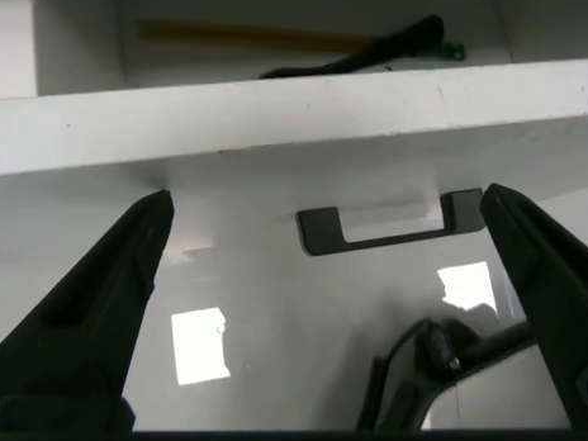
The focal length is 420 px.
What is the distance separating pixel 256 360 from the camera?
21.86 inches

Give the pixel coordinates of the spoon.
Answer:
(403, 50)

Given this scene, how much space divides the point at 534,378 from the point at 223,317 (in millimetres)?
372

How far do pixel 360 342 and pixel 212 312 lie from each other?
20.5 centimetres

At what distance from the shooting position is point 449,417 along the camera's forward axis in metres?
0.408

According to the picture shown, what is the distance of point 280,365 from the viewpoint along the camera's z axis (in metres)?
0.558

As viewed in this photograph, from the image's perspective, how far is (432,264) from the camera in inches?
23.30

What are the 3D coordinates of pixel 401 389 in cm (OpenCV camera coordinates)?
(12.0, 19.0, 45.9)

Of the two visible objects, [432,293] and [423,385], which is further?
[432,293]

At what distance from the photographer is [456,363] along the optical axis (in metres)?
0.434

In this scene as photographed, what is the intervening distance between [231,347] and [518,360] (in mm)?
344

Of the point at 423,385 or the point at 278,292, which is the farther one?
the point at 278,292

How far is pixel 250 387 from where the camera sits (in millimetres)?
553

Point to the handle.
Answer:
[322, 231]

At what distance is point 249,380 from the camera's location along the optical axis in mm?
552

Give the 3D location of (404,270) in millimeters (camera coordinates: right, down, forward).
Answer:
(158, 71, 588)

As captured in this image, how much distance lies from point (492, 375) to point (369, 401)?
0.483 feet

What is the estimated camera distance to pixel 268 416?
1.815 ft
